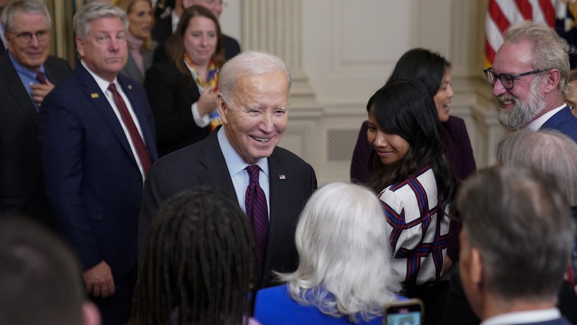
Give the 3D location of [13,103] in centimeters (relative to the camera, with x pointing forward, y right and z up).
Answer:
(335, -133, 29)

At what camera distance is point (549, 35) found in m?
2.93

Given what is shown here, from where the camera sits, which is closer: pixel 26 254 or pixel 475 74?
pixel 26 254

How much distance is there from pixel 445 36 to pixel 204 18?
277 centimetres

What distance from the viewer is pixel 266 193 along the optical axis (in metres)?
2.46

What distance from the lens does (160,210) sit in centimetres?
159

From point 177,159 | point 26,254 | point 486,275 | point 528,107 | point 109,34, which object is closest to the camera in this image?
point 26,254

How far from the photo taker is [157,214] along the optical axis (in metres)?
1.59

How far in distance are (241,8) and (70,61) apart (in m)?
1.61

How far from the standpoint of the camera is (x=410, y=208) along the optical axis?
2.40m

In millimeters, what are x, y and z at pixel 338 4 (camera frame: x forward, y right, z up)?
(6055, 440, 1382)

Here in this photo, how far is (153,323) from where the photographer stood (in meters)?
1.55

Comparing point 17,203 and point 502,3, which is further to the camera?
point 502,3

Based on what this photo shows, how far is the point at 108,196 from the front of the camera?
3199mm

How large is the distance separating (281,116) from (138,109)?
1287 mm

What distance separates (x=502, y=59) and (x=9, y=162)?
233 cm

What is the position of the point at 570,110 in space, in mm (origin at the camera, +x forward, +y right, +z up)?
(2865, 1166, 216)

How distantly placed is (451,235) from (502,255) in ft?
6.70

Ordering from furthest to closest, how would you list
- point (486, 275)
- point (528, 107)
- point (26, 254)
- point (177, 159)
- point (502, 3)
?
point (502, 3) → point (528, 107) → point (177, 159) → point (486, 275) → point (26, 254)

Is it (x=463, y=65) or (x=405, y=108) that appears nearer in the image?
(x=405, y=108)

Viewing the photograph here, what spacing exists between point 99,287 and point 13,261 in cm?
236

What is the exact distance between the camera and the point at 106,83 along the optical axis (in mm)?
3324

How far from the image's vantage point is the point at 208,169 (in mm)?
2381
